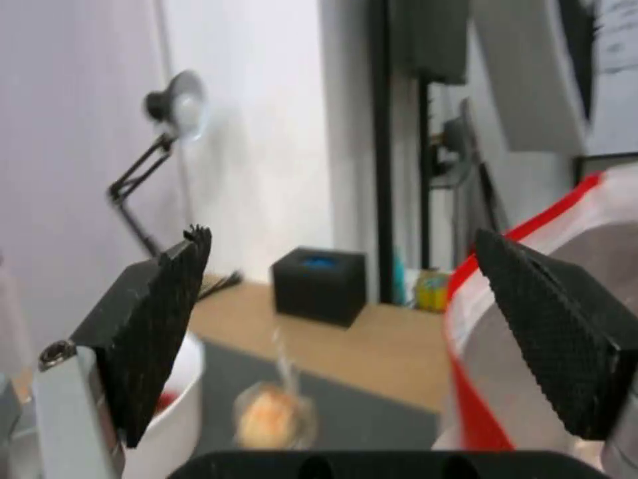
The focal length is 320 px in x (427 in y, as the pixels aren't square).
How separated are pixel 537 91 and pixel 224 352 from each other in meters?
1.500

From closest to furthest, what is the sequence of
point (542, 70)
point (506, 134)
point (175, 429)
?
1. point (175, 429)
2. point (542, 70)
3. point (506, 134)

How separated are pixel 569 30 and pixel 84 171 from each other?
1880 millimetres

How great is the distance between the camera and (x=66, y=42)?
3.454 ft

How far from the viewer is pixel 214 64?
89.1 cm

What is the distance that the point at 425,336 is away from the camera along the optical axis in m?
0.648

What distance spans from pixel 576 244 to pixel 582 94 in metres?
1.499

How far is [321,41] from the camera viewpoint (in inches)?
29.36

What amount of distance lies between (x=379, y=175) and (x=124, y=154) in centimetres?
89.8

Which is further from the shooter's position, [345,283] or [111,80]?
[111,80]

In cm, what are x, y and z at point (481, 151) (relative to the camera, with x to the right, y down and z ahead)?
(126.2, -51.9, 250.2)

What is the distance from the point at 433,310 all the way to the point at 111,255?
114.7 centimetres

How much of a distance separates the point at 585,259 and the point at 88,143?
1364mm

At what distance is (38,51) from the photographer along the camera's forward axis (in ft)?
3.252

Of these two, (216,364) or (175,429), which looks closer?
(175,429)

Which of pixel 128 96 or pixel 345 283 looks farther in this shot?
pixel 128 96

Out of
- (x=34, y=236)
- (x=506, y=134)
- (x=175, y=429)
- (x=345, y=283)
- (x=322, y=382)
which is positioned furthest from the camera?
(x=506, y=134)

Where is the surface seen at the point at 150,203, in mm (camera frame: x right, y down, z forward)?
(-580, -93, 1100)

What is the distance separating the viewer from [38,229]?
1021 mm

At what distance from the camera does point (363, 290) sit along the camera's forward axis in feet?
2.530

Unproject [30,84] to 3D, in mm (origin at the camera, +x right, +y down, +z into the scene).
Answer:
(-887, -358, 982)

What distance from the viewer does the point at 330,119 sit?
797 millimetres

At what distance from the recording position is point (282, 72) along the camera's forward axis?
0.804m
